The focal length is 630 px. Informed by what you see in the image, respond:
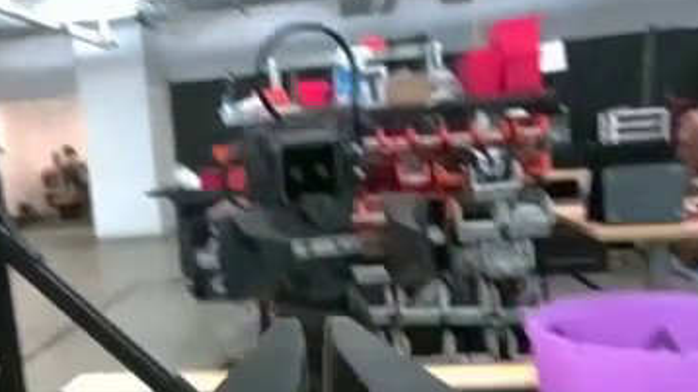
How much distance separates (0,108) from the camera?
4.870 meters

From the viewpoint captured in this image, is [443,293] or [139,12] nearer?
[443,293]

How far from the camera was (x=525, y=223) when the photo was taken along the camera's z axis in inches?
85.13

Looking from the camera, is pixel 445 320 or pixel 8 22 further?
pixel 8 22

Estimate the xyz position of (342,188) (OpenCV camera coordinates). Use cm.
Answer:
(-0.6, -0.5, 45.8)

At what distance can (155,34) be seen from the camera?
4.958 meters

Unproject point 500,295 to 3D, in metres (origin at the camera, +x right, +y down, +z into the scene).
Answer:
(0.499, 0.340, 2.222)

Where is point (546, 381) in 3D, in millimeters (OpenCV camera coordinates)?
(156, 149, 527)

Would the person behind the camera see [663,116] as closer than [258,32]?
Yes

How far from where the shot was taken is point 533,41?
2182mm

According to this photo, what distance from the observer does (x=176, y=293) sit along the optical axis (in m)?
4.004

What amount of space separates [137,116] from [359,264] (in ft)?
16.139

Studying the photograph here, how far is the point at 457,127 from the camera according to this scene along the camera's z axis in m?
2.194

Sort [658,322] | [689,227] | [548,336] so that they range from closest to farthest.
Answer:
[548,336] → [658,322] → [689,227]

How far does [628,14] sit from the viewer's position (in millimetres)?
4636

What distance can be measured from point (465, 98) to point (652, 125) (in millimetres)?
2239

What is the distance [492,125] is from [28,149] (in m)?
4.143

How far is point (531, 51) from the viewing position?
217.9 centimetres

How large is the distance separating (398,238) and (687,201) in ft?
7.134

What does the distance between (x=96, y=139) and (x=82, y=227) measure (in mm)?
742

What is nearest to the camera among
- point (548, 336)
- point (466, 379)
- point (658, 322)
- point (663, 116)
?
point (548, 336)

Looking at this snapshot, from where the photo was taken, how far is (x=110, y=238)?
196.67 inches

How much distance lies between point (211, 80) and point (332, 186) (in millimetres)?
4548
